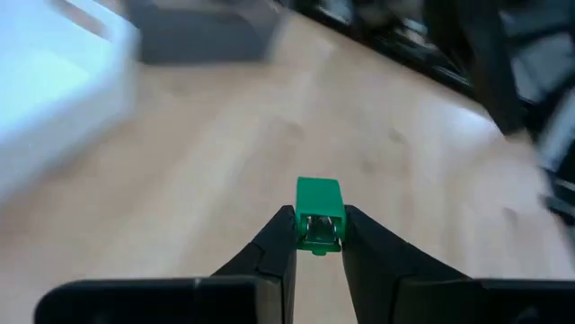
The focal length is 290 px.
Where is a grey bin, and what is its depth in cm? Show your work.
Position in the image: (194, 31)
Opposite edges: (140, 32), (273, 32)
Apparent size = 273 − 140 = 133 px
Real size ≈ 15.3 cm
Depth = focal length × real size / apparent size = 290 × 15.3 / 133 = 33.4 cm
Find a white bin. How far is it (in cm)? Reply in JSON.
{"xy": [66, 67], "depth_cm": 28.9}
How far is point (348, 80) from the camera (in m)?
0.452
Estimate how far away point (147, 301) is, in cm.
3.6
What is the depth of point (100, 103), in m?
0.242
